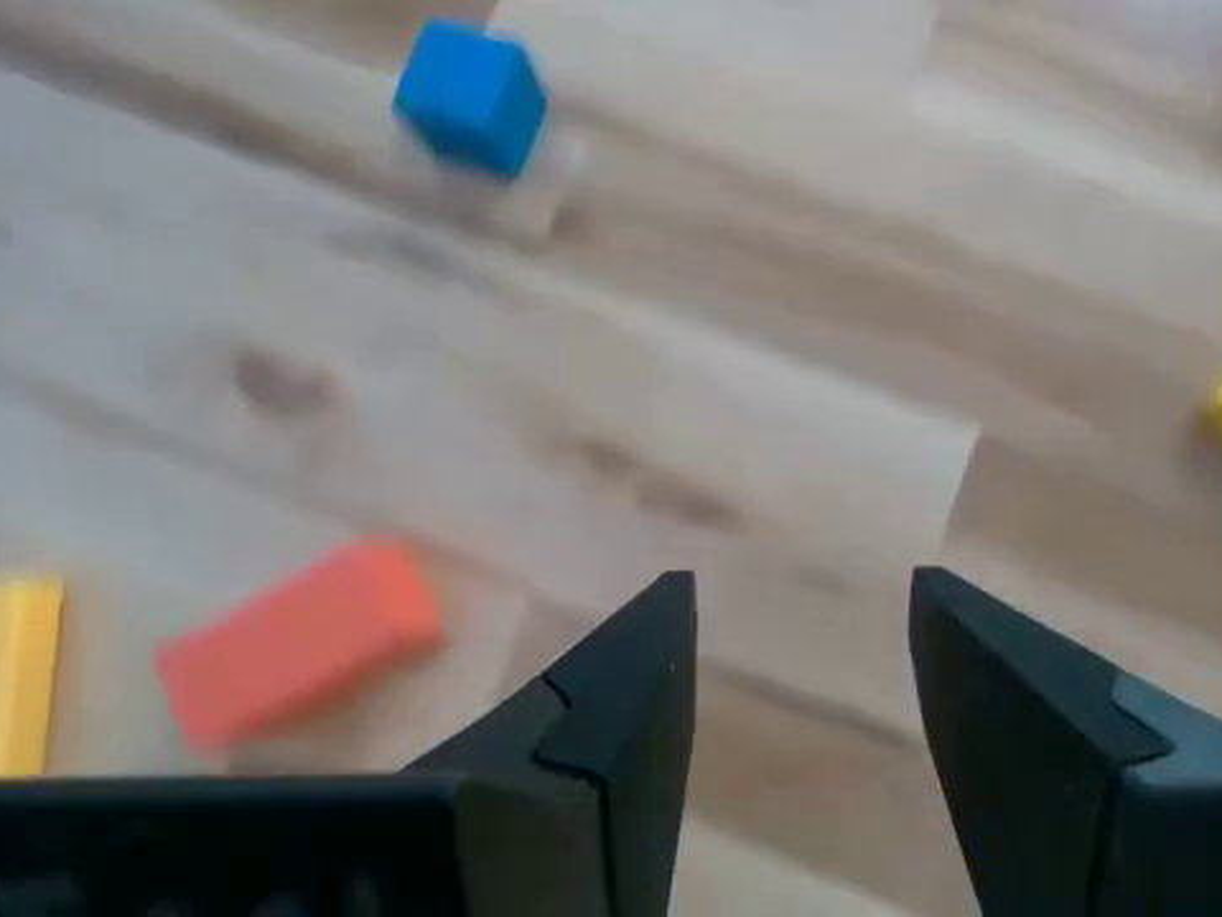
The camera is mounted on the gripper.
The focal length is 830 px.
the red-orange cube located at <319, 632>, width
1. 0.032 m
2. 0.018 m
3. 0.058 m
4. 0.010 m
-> 1.
